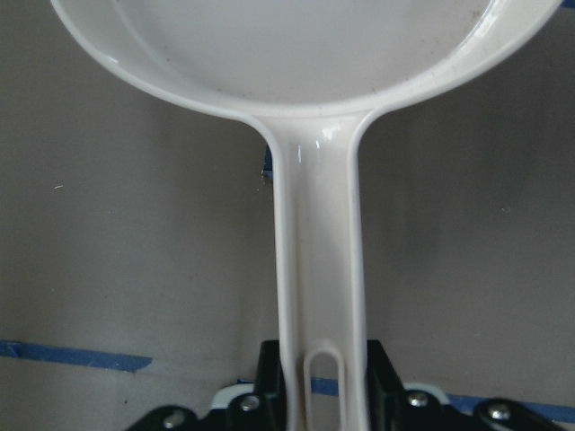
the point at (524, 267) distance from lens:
238mm
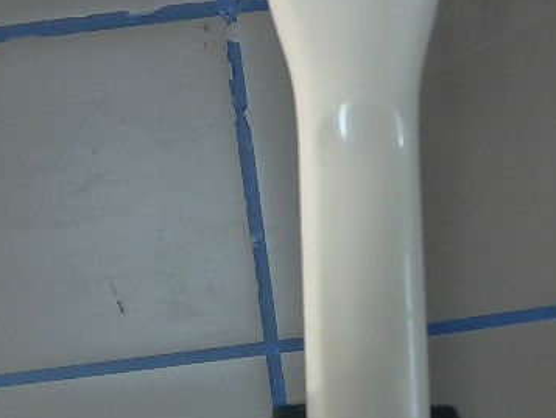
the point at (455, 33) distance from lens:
468mm
